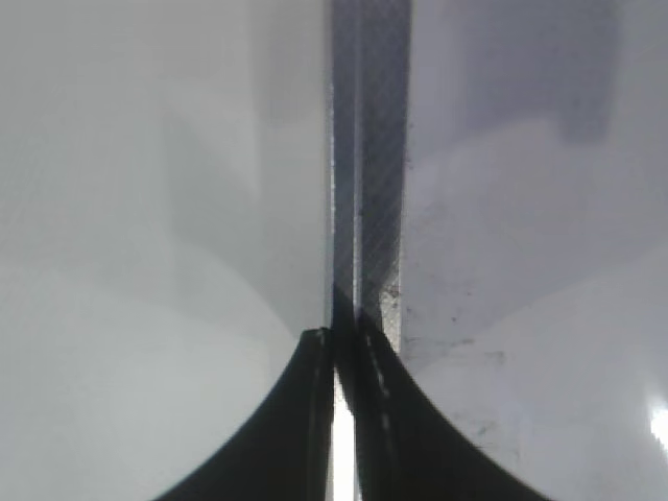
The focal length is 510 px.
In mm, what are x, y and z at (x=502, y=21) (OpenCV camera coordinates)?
(35, -44, 108)

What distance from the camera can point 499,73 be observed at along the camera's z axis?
0.363 feet

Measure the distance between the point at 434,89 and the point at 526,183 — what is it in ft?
0.100

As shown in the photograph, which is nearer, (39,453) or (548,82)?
(548,82)

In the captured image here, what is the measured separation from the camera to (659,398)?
0.137m

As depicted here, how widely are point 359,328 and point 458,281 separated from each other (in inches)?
1.06

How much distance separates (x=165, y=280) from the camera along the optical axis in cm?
12.5

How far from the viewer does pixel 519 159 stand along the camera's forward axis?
4.57 inches

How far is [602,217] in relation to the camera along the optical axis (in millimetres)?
121

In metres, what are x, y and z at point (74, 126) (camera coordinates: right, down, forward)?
(-0.057, -0.023, 0.114)

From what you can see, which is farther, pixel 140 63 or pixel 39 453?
pixel 39 453

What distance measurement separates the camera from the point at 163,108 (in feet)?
0.374

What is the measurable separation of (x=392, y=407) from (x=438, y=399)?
0.054 meters

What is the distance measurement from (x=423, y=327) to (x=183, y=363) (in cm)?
6.2

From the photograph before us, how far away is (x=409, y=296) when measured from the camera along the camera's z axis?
12.2 cm

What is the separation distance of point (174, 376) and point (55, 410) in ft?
0.104

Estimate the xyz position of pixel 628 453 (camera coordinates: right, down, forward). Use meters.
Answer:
(0.081, 0.060, 0.141)

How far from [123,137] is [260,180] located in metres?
0.031

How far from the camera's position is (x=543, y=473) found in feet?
0.464

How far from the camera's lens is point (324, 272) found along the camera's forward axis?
0.126 meters

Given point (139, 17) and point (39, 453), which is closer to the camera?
point (139, 17)
